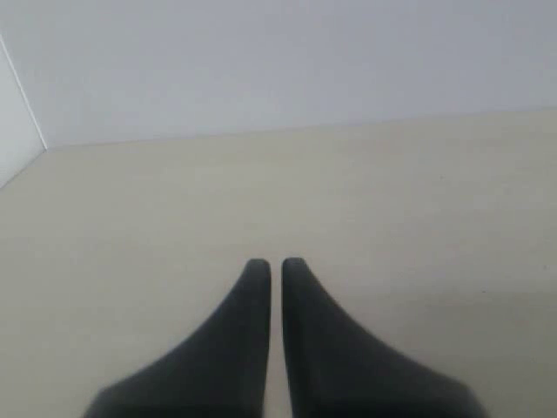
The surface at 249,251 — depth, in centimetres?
43.7 centimetres.
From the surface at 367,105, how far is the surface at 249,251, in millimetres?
340 millimetres.
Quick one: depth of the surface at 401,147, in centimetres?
59.7 centimetres.
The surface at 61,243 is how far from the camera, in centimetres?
48.9 centimetres.
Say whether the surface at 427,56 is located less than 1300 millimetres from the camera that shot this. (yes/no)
Yes.
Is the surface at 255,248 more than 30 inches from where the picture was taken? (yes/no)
No.
